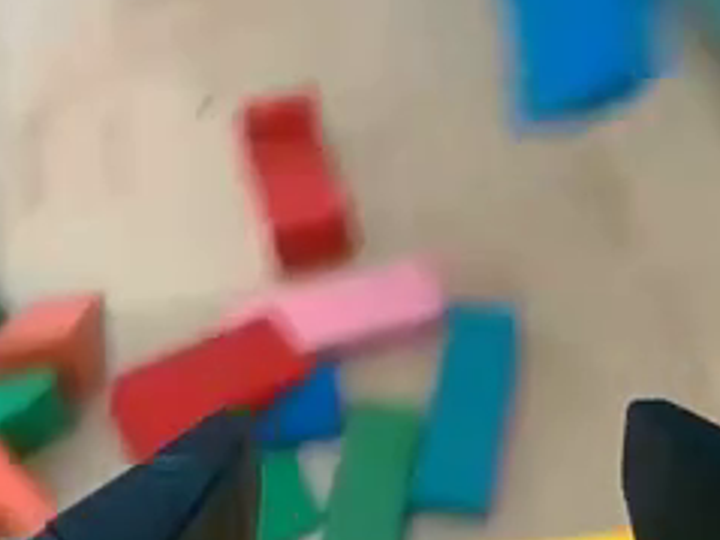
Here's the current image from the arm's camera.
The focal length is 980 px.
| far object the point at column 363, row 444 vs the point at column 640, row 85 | the point at column 363, row 444 |
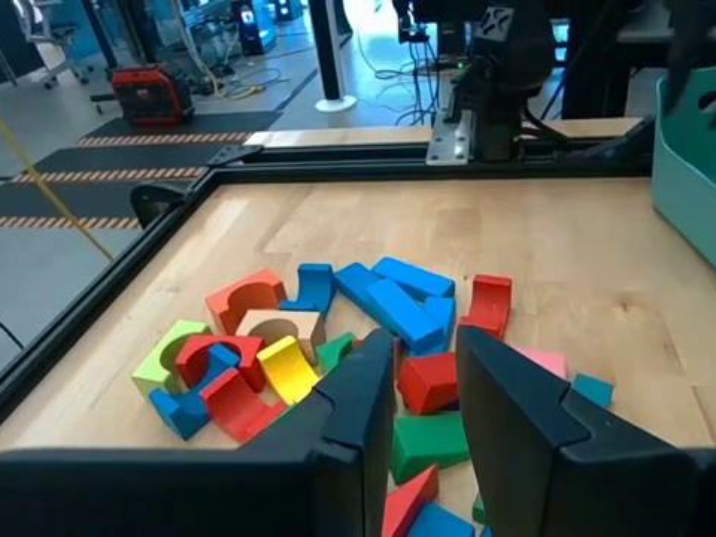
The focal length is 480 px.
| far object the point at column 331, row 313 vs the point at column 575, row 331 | the point at column 331, row 313 |
